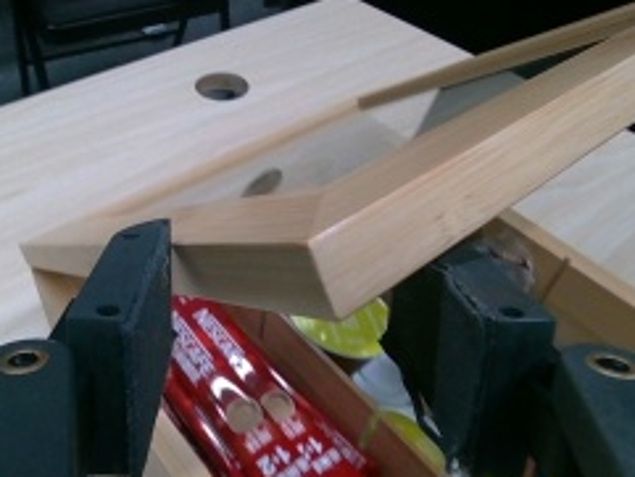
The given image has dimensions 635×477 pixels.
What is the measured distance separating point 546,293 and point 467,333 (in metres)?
0.262

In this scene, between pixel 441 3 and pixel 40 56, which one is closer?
pixel 40 56

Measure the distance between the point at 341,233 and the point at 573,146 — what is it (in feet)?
0.206

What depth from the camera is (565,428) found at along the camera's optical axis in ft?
0.227

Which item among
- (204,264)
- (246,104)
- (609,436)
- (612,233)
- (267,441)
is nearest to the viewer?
(609,436)

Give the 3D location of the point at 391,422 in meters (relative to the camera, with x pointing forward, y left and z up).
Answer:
(0.228, -0.028, -0.072)

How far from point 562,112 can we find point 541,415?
0.063 m

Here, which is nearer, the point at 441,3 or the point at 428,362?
the point at 428,362

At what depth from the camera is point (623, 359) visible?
7.2cm

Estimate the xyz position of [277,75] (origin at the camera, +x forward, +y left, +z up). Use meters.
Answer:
(0.547, 0.039, 0.156)

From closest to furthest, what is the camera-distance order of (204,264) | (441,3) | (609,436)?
(609,436) < (204,264) < (441,3)

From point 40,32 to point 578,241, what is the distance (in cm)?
102.2

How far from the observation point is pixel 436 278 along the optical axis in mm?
88

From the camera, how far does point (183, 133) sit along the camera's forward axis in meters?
0.465

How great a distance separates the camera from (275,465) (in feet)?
0.738

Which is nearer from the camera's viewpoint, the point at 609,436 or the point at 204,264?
the point at 609,436

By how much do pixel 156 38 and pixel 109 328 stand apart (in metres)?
1.851

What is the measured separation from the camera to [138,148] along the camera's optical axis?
1.452ft

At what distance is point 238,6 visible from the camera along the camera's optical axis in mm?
1968

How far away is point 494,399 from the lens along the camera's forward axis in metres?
0.077

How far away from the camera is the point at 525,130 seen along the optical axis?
10.7 cm

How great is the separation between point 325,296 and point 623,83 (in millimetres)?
86

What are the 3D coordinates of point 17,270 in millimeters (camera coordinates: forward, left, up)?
(342, 191, -20)
